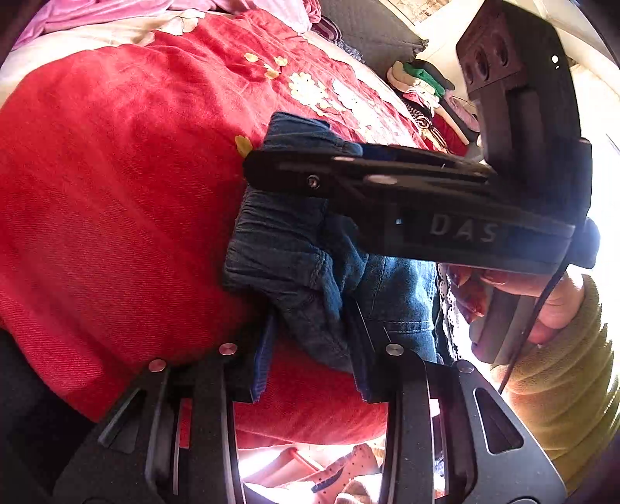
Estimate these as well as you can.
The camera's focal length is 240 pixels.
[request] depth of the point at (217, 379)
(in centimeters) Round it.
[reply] Roughly 6 cm.
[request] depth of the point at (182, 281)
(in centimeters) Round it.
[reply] Roughly 8 cm.
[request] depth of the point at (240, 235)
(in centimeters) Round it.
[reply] Roughly 9 cm.
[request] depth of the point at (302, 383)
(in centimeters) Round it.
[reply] Roughly 10 cm.
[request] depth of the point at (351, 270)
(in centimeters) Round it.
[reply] Roughly 11 cm.
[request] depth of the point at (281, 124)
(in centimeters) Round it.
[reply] Roughly 10 cm.
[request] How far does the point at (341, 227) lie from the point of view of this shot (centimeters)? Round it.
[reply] Roughly 10 cm.
